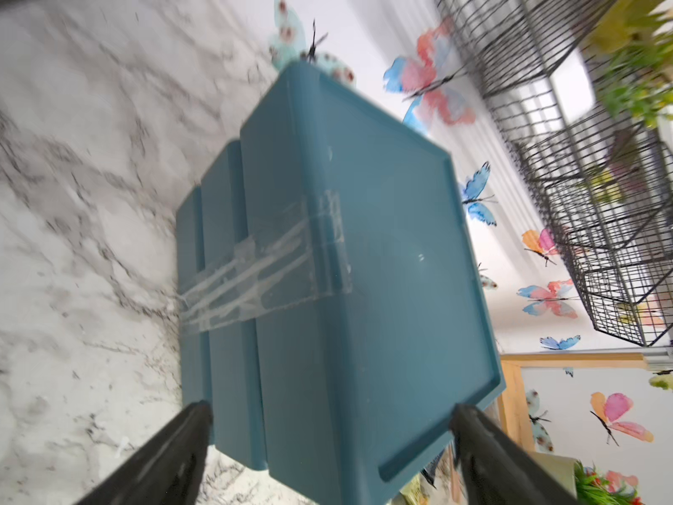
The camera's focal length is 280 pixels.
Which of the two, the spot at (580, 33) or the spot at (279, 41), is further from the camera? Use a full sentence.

Of the spot at (580, 33) and the spot at (279, 41), the more distant from the viewpoint is the spot at (279, 41).

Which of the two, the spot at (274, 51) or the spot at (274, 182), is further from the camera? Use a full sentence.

Of the spot at (274, 51) and the spot at (274, 182), the more distant from the viewpoint is the spot at (274, 51).

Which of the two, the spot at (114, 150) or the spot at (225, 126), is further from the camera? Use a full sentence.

Of the spot at (114, 150) and the spot at (225, 126), the more distant from the viewpoint is the spot at (225, 126).

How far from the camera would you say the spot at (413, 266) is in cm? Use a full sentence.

The range from the camera to the spot at (413, 266) is 17.6 cm.

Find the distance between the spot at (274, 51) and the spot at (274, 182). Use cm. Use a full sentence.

As the crow flies, the spot at (274, 51) to the spot at (274, 182) is 40.8 cm.

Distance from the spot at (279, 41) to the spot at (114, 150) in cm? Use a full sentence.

The 3D distance between the spot at (114, 150) and the spot at (279, 41) comes to 30.5 cm.

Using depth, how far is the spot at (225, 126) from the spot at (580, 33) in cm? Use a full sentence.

The real-world distance between the spot at (225, 126) and the spot at (580, 33) is approximately 38.3 cm.

